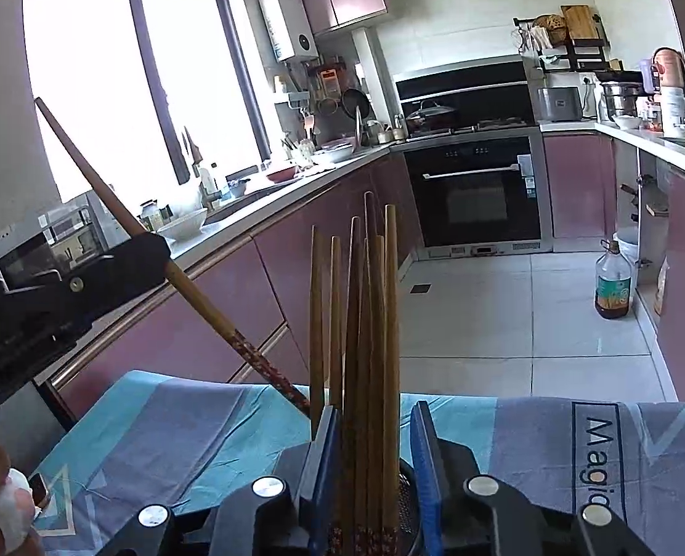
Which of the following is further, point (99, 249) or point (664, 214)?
point (664, 214)

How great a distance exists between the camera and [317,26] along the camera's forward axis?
2.288m

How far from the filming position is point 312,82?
98.17 inches

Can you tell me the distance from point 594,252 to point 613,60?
1.344 m

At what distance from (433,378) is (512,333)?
42.8 cm

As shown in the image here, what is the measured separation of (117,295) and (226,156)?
2.187 metres

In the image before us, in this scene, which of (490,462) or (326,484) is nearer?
(326,484)

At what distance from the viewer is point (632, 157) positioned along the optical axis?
4.020ft

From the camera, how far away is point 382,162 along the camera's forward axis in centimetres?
220.8

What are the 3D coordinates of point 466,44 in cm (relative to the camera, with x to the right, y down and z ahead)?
(81.4, -167.8, 219.9)

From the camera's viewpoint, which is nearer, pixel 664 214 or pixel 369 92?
pixel 664 214

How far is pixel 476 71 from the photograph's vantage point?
2163mm

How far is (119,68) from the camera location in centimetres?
135.2

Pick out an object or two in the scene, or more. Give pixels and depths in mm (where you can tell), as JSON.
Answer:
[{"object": "single chopstick", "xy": [174, 274]}, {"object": "bottle", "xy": [614, 283], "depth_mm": 1309}]

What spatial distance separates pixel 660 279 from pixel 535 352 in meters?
0.622

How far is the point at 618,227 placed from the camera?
1.557 metres

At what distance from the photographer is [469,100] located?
2231 mm

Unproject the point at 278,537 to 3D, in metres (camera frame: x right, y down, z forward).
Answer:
(-0.014, 0.053, 0.064)
